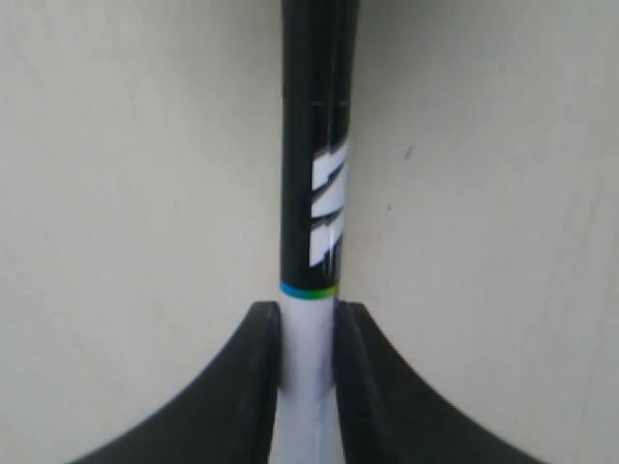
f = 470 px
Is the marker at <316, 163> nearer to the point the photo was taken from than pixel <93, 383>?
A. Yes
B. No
A.
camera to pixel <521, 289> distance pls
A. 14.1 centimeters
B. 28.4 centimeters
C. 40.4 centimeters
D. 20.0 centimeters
A.
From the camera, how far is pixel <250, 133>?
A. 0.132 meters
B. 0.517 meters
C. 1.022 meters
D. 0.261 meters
A.
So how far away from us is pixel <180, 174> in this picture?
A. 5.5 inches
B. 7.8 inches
A.
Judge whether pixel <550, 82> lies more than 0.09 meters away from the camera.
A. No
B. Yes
B.
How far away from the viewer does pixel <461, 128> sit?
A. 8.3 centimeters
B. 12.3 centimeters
B.
